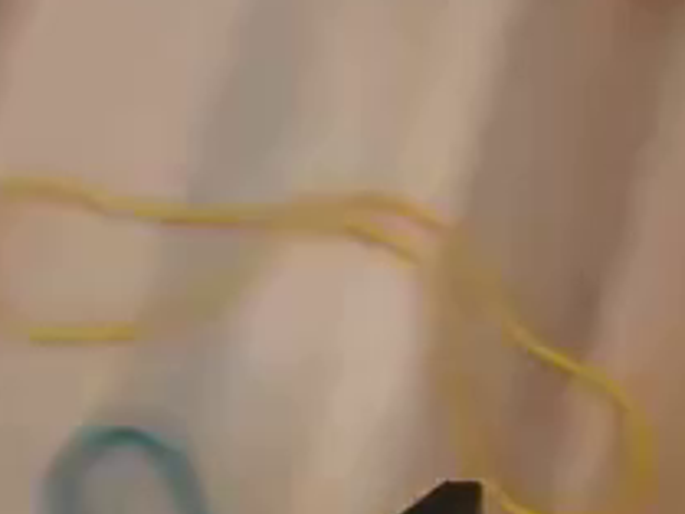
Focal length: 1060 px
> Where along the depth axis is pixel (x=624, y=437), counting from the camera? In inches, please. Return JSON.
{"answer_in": 7.7}
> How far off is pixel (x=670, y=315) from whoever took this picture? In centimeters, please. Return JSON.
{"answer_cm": 19.8}
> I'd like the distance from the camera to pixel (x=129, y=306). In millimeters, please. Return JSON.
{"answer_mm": 218}
